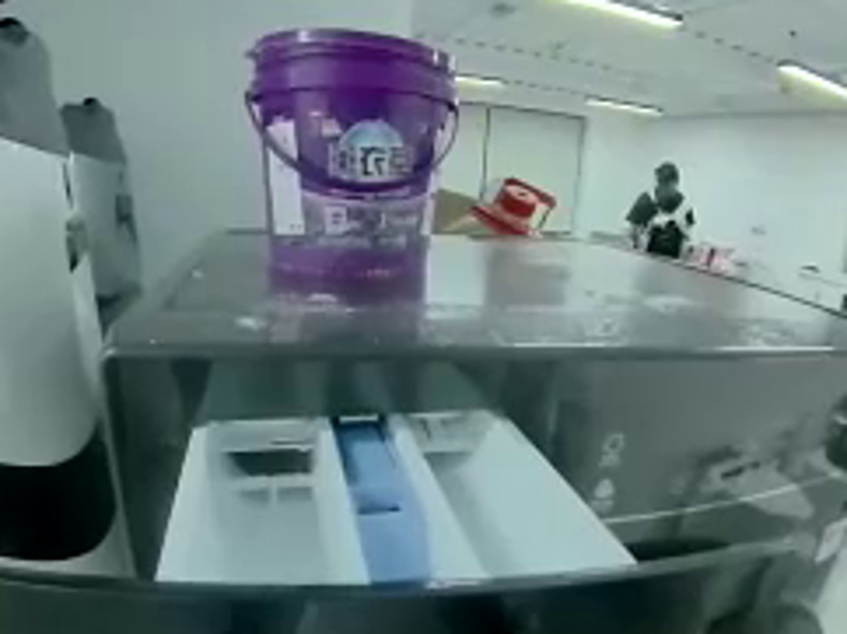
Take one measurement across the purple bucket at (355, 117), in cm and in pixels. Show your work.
Real size: about 13.0 cm
Edge pixels: (267, 164), (435, 164)
Size in the image = 435 - 267 = 168 px
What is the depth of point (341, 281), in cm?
37.2
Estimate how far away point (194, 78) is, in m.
1.40
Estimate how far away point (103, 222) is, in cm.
108.8
